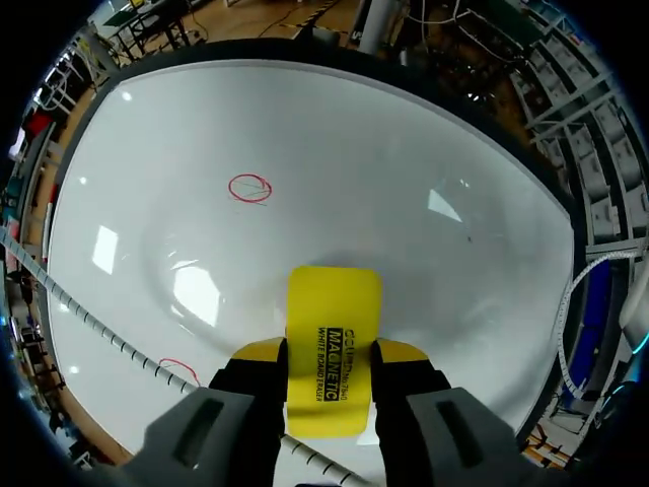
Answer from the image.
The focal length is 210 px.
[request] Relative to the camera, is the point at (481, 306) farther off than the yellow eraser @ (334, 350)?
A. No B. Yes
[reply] B.
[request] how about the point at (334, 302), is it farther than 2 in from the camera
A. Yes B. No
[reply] A.
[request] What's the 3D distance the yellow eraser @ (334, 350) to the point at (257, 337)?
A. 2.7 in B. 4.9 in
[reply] A.
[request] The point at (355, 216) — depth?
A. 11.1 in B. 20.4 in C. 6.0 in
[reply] C.
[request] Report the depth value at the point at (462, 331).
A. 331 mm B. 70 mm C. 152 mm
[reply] C.
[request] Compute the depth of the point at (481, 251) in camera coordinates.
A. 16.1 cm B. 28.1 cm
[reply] A.
